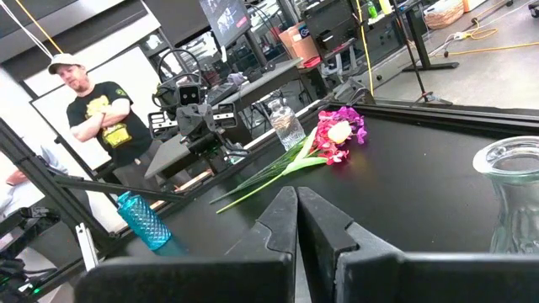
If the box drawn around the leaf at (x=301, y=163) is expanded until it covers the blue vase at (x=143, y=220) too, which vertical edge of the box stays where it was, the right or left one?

right

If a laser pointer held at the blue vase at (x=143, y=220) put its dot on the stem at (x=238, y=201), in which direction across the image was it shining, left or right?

right

